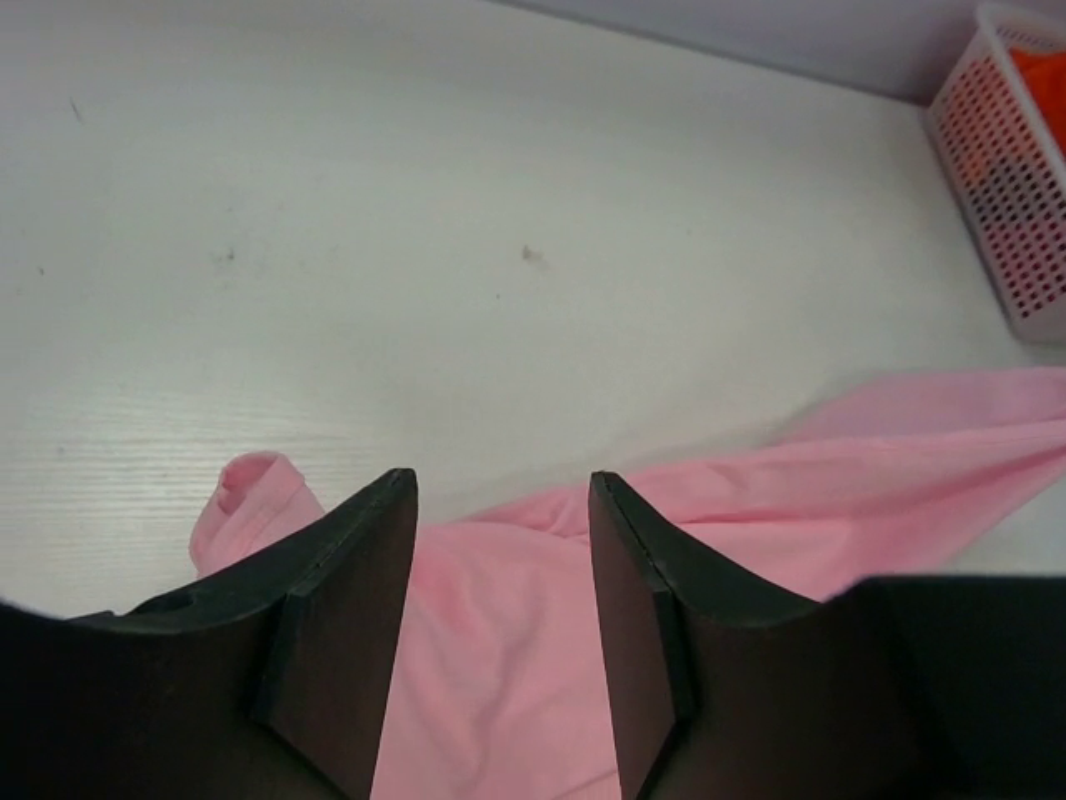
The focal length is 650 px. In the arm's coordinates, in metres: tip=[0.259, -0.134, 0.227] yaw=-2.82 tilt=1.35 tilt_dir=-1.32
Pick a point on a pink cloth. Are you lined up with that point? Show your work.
Pink cloth: at (893, 517)
Going straight down, the gripper lands at: (383, 619)
Offset right in the picture ~ 0.289 m
Offset up in the picture ~ 0.065 m
Picture right, in the arm's axes = (cos(yaw), sin(yaw)) = (cos(-2.82), sin(-2.82)) = (-0.949, -0.316)
Picture up, in the arm's axes = (-sin(yaw), cos(yaw)) = (0.316, -0.949)
Move = offset right * picture right + offset up * picture up = 0.289 * (-0.949, -0.316) + 0.065 * (0.316, -0.949) = (-0.254, -0.153) m
Target = tip + move = (0.259, -0.134) + (-0.254, -0.153) = (0.005, -0.287) m
Distance to move = sqrt((-0.254)**2 + (-0.153)**2) = 0.297 m
Lined up (within 0.02 m)? 0.297 >= 0.02, so no
